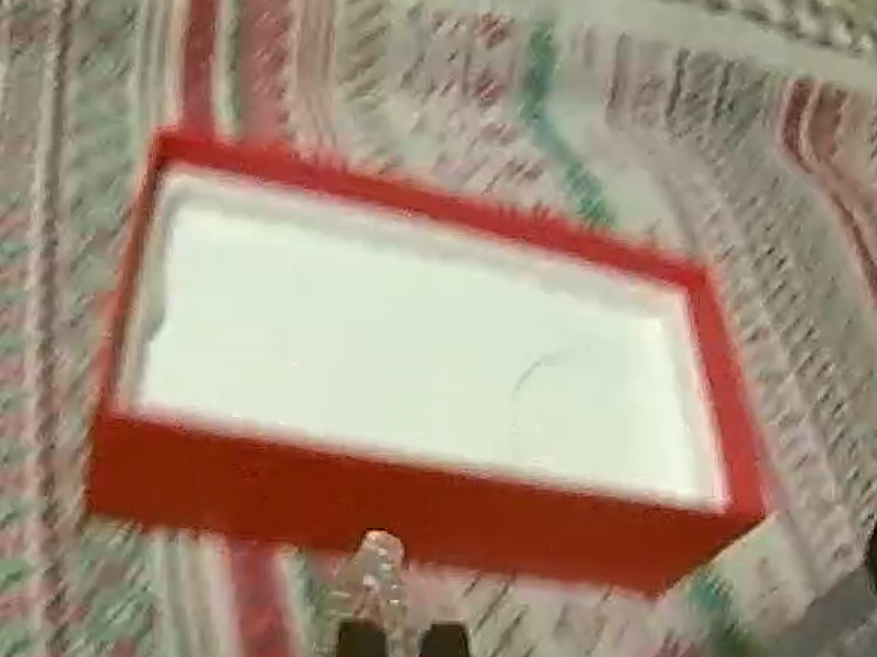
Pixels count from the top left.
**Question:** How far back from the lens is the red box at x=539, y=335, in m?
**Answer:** Approx. 0.272 m

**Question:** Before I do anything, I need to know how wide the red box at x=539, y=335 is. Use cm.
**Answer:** Approx. 10.6 cm

